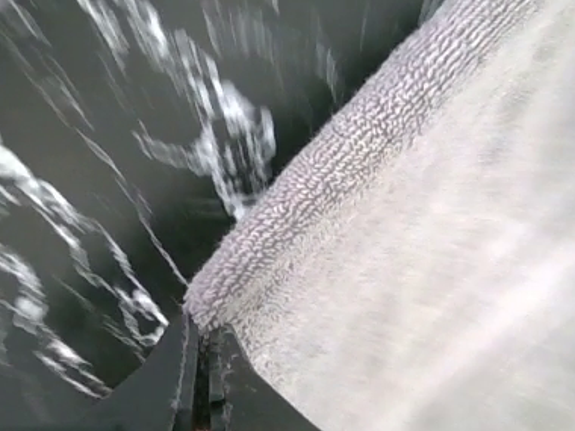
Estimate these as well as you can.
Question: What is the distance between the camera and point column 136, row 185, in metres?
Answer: 0.384 metres.

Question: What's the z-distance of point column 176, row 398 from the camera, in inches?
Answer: 3.5 inches.

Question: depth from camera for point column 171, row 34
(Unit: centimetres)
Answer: 39.2 centimetres.

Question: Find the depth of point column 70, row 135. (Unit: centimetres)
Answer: 38.7 centimetres.

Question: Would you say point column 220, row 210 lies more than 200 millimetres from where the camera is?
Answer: Yep.

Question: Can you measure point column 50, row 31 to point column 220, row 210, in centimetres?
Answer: 17.0 centimetres.

